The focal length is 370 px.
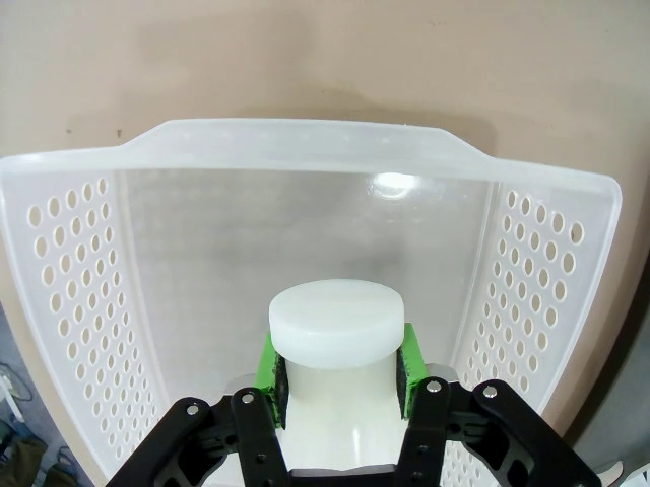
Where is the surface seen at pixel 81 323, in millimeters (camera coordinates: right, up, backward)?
(-106, -33, -135)

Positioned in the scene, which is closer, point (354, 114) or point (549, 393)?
point (549, 393)

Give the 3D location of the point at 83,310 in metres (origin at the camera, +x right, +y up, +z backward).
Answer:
(-0.106, -0.028, -0.136)

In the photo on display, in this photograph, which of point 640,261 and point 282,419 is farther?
point 640,261

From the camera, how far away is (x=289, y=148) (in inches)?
3.42

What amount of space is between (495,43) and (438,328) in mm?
154

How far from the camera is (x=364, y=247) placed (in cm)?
17.8

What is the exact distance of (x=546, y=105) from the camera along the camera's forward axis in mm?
154

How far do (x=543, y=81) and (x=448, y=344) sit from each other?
0.508 ft

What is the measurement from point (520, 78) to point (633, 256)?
0.151 m

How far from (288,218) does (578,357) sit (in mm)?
231

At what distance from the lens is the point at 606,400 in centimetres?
24.1

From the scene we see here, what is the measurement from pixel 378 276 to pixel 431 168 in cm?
10.0

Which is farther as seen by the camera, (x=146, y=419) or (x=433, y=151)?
(x=146, y=419)

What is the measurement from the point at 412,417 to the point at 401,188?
107 mm

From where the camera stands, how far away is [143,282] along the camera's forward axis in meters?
0.181

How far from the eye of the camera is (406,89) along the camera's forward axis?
0.500 ft

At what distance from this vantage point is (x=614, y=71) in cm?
14.5

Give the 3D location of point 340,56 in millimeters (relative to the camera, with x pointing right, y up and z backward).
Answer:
(7, 84, -146)

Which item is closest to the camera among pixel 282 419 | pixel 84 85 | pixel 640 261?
pixel 282 419

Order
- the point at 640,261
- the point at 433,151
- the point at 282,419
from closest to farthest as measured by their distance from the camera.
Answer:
the point at 433,151, the point at 282,419, the point at 640,261

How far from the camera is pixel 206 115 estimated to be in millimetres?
153

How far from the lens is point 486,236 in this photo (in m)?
0.175
